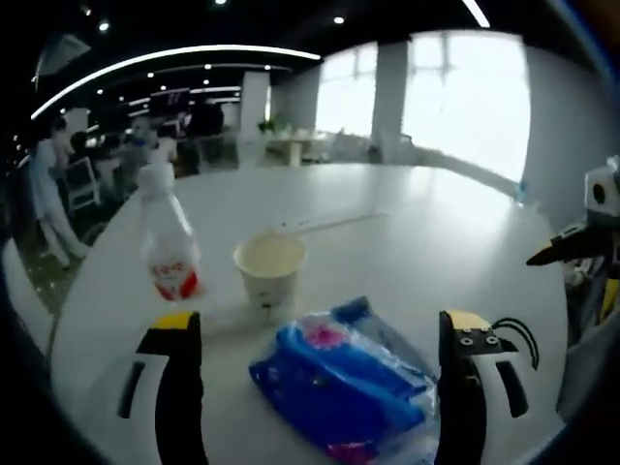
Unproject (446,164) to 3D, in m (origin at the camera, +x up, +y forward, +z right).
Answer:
(0.742, 2.014, 1.511)

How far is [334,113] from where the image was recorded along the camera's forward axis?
3.617 meters

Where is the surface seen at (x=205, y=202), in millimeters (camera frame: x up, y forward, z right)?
(65, 494, -303)

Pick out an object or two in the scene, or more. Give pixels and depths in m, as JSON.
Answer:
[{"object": "blue packet", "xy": [339, 387], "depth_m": 0.110}]

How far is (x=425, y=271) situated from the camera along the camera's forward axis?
0.306 m

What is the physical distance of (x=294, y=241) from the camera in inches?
8.63

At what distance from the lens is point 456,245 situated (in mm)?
389

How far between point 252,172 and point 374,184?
1.631ft

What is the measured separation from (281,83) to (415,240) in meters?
6.596

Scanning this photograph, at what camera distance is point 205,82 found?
402.2 cm

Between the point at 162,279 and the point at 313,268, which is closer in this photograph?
the point at 162,279

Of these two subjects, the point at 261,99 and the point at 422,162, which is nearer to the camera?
the point at 422,162

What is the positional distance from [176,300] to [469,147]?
2.555 metres

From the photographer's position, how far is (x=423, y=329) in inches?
7.99

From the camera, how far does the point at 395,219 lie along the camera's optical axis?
19.19 inches

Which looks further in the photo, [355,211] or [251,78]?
[251,78]

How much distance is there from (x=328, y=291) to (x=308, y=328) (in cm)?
9.3

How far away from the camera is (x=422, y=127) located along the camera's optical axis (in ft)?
7.126
